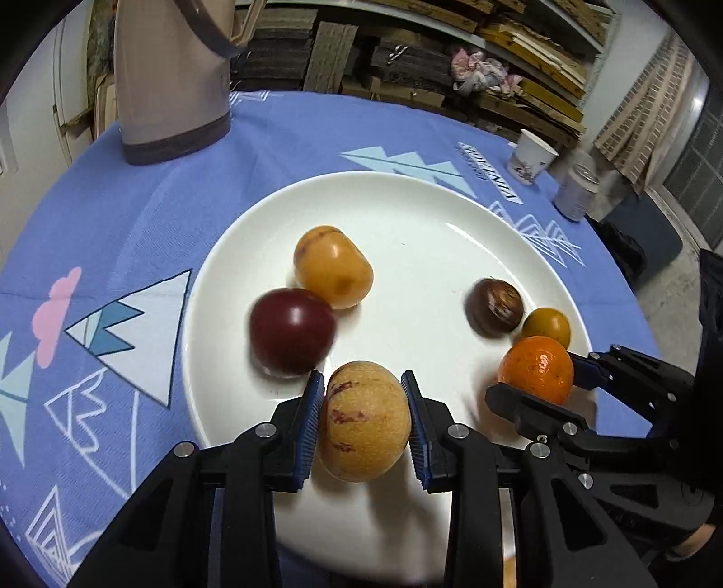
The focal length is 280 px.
[request] Is the dark red fruit near [293, 331] down or up from the pale streaked fruit near [364, 421], going by the image?
[reply] up
[request] width of the dark red fruit near [293, 331] less than 2cm? (Y/N)
[reply] N
